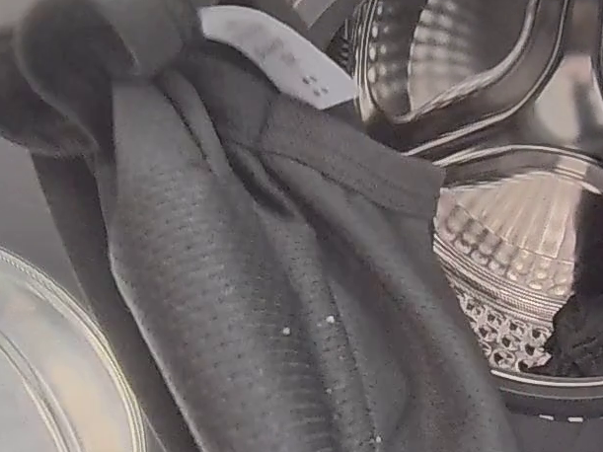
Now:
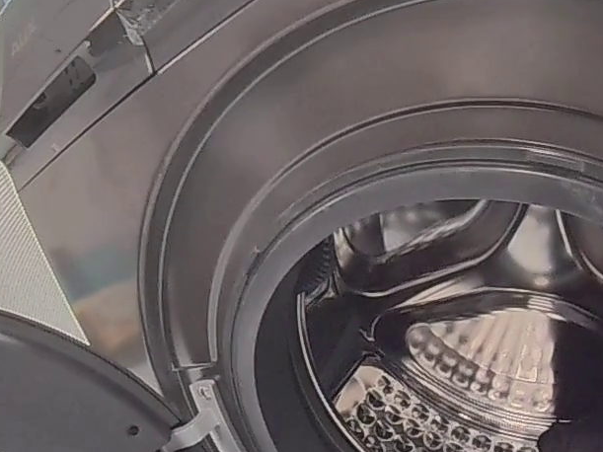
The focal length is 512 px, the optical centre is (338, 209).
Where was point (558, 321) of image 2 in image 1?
[589, 191]
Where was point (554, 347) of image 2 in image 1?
[581, 219]
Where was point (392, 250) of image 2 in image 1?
[417, 108]
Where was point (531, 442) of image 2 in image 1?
[546, 319]
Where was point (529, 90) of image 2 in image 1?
out of view
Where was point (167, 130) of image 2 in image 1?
out of view
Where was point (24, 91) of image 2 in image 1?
out of view
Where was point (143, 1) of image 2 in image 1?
out of view
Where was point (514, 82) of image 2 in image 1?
out of view
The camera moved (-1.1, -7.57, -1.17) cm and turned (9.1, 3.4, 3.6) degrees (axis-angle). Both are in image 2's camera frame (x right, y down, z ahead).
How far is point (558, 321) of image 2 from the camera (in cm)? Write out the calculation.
Match in image 1: (589, 191)
Lens distortion: too large to triangulate
Estimated depth ≈ 51.1 cm
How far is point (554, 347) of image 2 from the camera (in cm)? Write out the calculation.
Match in image 1: (581, 219)
Lens distortion: too large to triangulate
Estimated depth ≈ 52.2 cm
